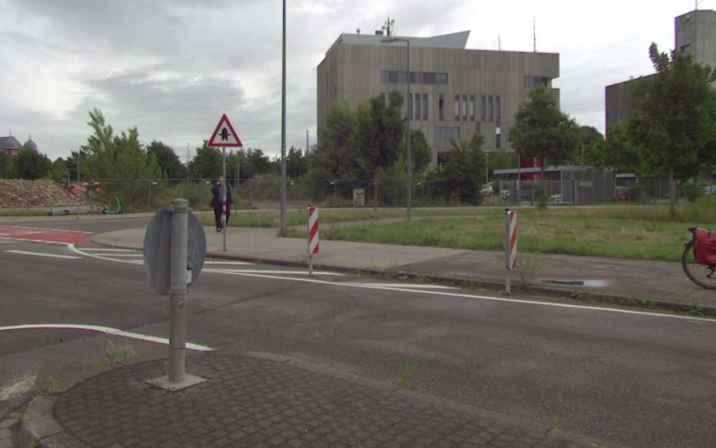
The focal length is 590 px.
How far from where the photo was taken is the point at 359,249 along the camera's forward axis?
15.1 m

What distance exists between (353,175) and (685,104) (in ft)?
86.0

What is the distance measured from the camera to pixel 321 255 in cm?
1434

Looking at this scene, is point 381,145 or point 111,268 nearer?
point 111,268

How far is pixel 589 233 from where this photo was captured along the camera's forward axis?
21799 millimetres

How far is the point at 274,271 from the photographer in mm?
11352

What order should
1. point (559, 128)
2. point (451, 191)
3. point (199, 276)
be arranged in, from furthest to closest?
point (451, 191), point (559, 128), point (199, 276)

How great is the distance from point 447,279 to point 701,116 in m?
18.2

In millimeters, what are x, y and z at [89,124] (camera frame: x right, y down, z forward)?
(-16693, -5984, 35178)

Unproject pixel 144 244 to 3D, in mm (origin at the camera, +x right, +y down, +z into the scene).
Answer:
(-7106, 669, 19261)

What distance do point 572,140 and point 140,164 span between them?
26354 mm

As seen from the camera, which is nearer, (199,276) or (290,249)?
(199,276)

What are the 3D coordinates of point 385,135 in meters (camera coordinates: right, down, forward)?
(1.45, -4.55, 31.18)

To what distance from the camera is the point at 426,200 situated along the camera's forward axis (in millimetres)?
48680

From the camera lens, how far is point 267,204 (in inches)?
2777

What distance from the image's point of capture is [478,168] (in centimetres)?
4651

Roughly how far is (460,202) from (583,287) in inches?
1503

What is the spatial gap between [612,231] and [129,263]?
16643 millimetres

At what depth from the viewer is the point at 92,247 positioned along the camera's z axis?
18.7m

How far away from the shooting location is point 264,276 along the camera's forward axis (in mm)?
11318

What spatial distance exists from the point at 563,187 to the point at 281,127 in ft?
140

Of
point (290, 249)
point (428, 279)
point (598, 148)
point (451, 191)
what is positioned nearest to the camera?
point (428, 279)

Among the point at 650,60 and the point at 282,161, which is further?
the point at 650,60
